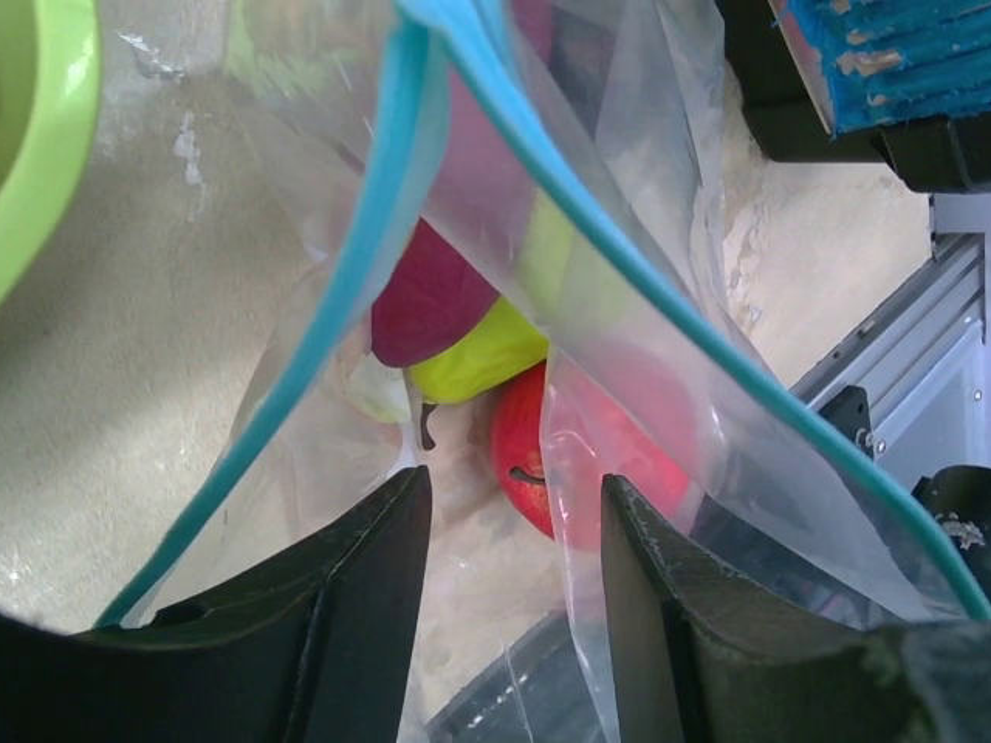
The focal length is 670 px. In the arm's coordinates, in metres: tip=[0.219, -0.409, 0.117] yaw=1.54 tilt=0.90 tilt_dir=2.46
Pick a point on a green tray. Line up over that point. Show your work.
Green tray: at (16, 45)
Spot straight below the gripper: (340, 403)
Offset right in the picture ≈ -0.080 m
Offset up in the picture ≈ 0.086 m
Picture right, in the arm's axes = (cos(yaw), sin(yaw)) = (cos(1.54), sin(1.54)) = (0.031, 1.000)
Picture up, in the arm's axes = (-sin(yaw), cos(yaw)) = (-1.000, 0.031)
Move = offset right × picture right + offset up × picture up = -0.080 × (0.031, 1.000) + 0.086 × (-1.000, 0.031) = (-0.088, -0.077) m
New position = tip + move = (0.219, -0.409) + (-0.088, -0.077) = (0.131, -0.486) m
Distance to move = √((-0.088)² + (-0.077)²) = 0.117 m
Lined up to begin with (within 0.02 m)? 0.117 ≥ 0.02, so no
